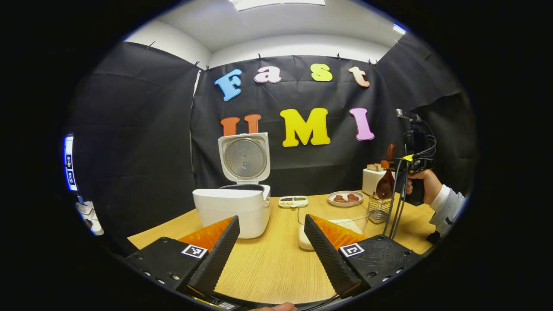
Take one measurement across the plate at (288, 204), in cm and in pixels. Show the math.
Actual size ≈ 15.9 cm
Edges: (278, 201), (308, 201)
Apparent size = 308 - 278 = 30 px
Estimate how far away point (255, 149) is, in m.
0.577
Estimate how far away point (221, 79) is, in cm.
96.5
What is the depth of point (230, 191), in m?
0.363
